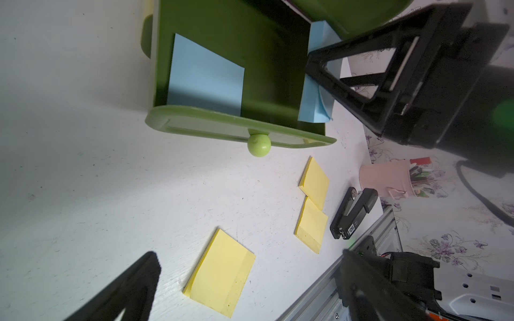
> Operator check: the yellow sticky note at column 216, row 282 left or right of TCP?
left
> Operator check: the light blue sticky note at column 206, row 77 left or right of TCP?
left
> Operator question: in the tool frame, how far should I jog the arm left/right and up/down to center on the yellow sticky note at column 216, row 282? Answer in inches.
1.9 inches left and 5.9 inches down
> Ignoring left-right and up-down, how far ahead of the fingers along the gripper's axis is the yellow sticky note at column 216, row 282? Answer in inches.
3.0 inches
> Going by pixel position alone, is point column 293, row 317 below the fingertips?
yes
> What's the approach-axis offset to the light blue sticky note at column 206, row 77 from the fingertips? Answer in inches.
5.1 inches
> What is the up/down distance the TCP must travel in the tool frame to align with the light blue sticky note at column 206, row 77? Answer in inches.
2.9 inches up
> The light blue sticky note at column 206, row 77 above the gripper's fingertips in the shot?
yes
